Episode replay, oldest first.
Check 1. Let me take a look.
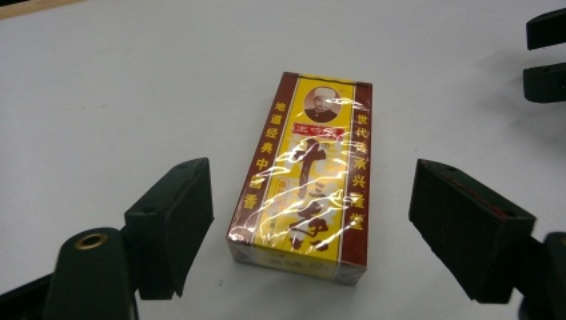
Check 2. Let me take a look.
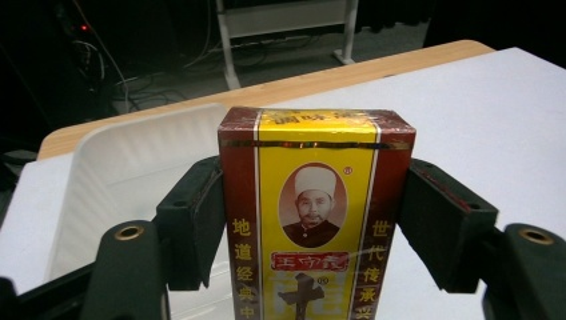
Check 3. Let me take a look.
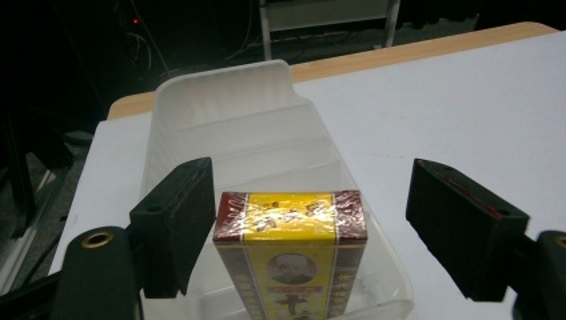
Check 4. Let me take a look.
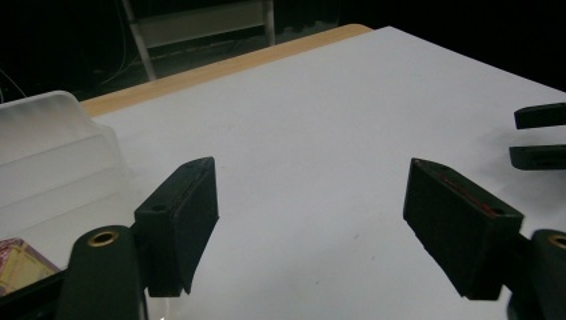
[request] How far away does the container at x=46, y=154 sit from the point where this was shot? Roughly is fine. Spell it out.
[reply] two hundred forty-four millimetres
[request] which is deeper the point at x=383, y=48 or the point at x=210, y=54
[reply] the point at x=210, y=54
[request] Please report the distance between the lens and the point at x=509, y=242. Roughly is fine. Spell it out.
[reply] sixty-seven millimetres
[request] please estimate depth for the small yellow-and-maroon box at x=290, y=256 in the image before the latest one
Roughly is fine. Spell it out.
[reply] eighty-seven millimetres
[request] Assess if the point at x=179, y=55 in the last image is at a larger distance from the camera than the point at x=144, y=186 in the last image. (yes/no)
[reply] yes
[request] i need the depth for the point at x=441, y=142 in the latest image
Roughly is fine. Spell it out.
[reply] three hundred thirty-four millimetres
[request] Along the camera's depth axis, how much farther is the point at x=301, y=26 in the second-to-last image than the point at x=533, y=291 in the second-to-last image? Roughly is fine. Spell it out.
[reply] one thousand four hundred seventeen millimetres
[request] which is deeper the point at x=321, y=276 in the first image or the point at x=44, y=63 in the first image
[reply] the point at x=44, y=63 in the first image
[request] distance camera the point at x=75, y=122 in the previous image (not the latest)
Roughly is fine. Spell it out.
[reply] one thousand one hundred fifty-two millimetres
